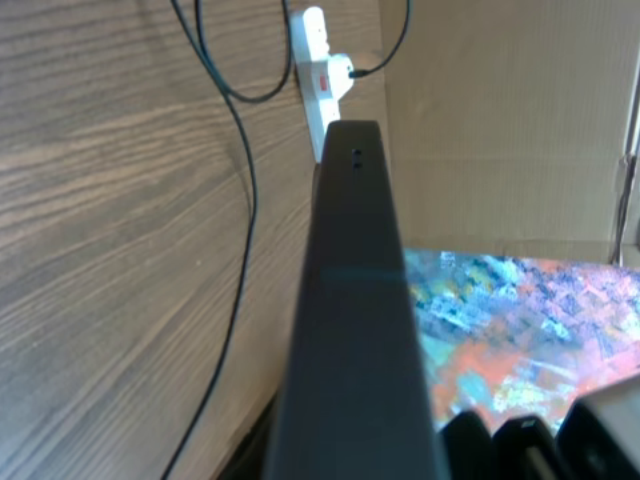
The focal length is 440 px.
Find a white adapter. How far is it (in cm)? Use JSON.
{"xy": [324, 68], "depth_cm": 52.5}
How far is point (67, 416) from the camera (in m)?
0.297
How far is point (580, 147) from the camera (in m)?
0.780
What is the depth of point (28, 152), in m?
0.263
